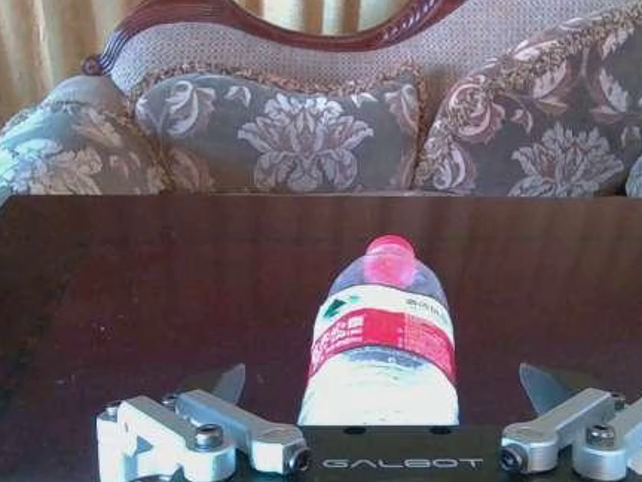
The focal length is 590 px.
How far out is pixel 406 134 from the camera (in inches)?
57.09

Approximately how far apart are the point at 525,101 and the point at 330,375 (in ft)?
4.328

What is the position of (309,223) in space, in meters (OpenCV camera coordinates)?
(-0.008, -0.014, 0.459)

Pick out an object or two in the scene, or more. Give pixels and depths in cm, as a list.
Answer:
- bottle (379, 344): 25.1 cm

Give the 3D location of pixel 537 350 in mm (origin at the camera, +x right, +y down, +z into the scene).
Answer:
(126, 64, 335)

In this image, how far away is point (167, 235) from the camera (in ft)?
1.432

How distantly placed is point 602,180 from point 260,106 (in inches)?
34.55

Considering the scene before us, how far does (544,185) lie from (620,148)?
0.223 metres

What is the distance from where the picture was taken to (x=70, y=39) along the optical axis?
80.33 inches

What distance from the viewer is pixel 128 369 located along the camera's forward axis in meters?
0.317

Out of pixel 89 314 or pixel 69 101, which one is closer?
pixel 89 314

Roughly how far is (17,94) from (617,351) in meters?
2.235

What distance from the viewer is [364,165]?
4.685 ft

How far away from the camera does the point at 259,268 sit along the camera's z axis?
403 millimetres

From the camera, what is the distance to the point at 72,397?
0.299 meters

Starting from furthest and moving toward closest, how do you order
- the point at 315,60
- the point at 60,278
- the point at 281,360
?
the point at 315,60
the point at 60,278
the point at 281,360

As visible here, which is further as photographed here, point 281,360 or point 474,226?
point 474,226

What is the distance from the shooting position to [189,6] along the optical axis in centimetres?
148.9
